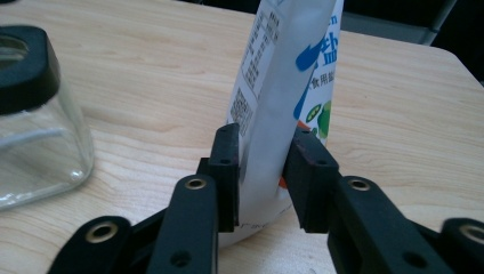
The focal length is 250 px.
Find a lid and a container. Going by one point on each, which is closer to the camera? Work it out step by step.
Lid: pixel (29, 64), depth ≈ 11.9 cm
Container: pixel (46, 142), depth ≈ 18.8 cm
Depths: 11.9 < 18.8
Answer: lid
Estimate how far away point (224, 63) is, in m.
0.308
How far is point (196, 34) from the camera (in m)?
0.364
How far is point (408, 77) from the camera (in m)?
0.322
